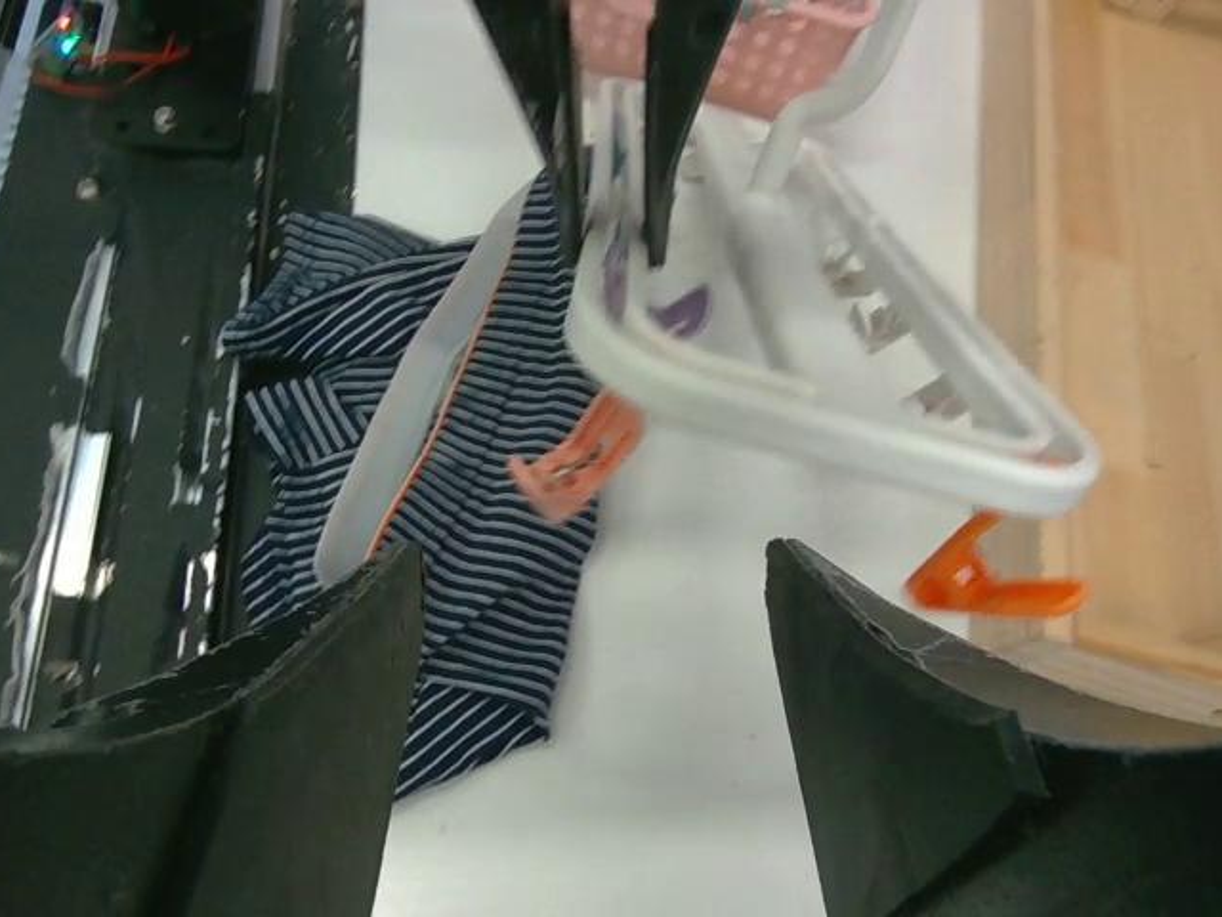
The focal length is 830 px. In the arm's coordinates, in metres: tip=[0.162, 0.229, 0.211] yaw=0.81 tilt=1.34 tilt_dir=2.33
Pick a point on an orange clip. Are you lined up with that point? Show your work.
Orange clip: pixel (1047, 600)
Spot straight below the gripper: (496, 718)
Offset right in the picture: about 0.133 m
Offset up in the picture: about 0.012 m
Picture right, in the arm's axes = (cos(yaw), sin(yaw)) = (cos(0.81), sin(0.81)) = (0.689, 0.724)
Picture up, in the arm's axes = (-sin(yaw), cos(yaw)) = (-0.724, 0.689)
Move = offset right * picture right + offset up * picture up = 0.133 * (0.689, 0.724) + 0.012 * (-0.724, 0.689) = (0.083, 0.105) m
New position = tip + move = (0.162, 0.229) + (0.083, 0.105) = (0.245, 0.334) m
Distance to move = sqrt(0.083^2 + 0.105^2) = 0.134 m
Lined up (within 0.02 m)? 0.134 >= 0.02, so no
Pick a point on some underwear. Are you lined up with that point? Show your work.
Underwear: pixel (338, 314)
Spot straight below the gripper: (496, 718)
Offset right in the picture: about -0.083 m
Offset up in the picture: about 0.175 m
Picture right, in the arm's axes = (cos(yaw), sin(yaw)) = (cos(0.81), sin(0.81)) = (0.689, 0.724)
Picture up, in the arm's axes = (-sin(yaw), cos(yaw)) = (-0.724, 0.689)
Move = offset right * picture right + offset up * picture up = -0.083 * (0.689, 0.724) + 0.175 * (-0.724, 0.689) = (-0.184, 0.060) m
New position = tip + move = (0.162, 0.229) + (-0.184, 0.060) = (-0.022, 0.289) m
Distance to move = sqrt((-0.184)^2 + 0.060^2) = 0.194 m
Lined up (within 0.02 m)? 0.194 >= 0.02, so no
